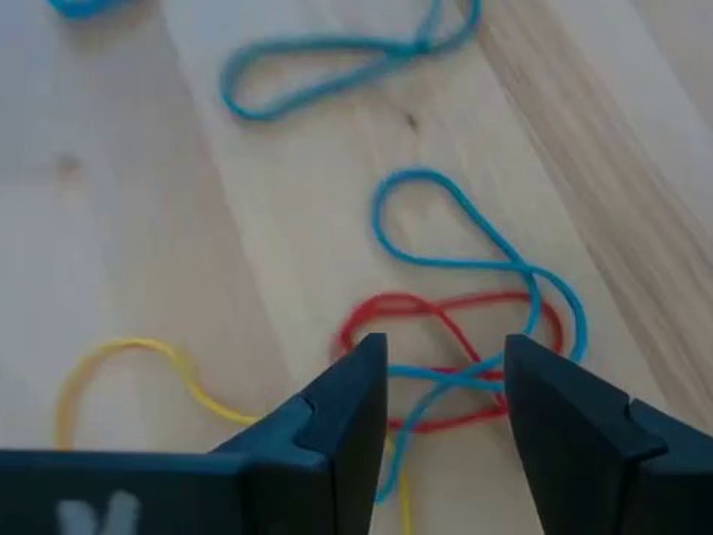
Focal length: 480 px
The z-distance from the camera to the point at (x=198, y=207) is 15.8 cm.
From the look of it, the point at (x=236, y=247) is 15.2 cm from the camera.
The z-distance from the camera to the point at (x=64, y=208) is 16.9 cm.
